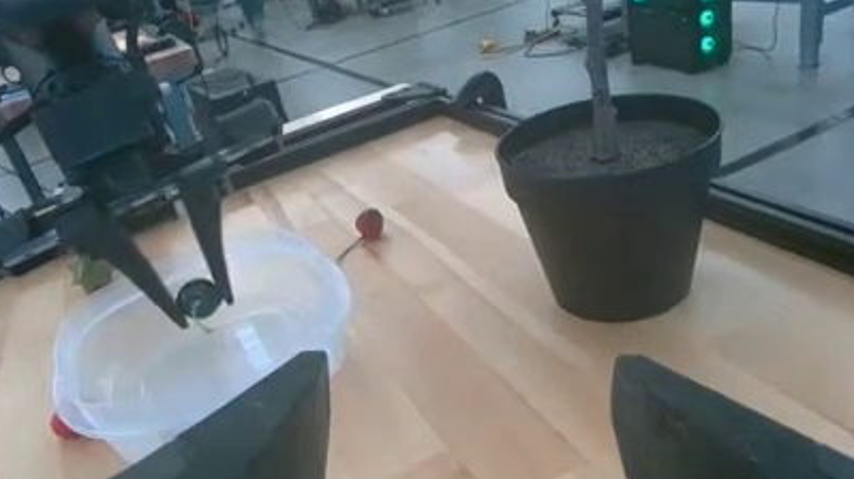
Which way should I jog the tool to line it up with the dark pot at <613, 223>, left or right? right
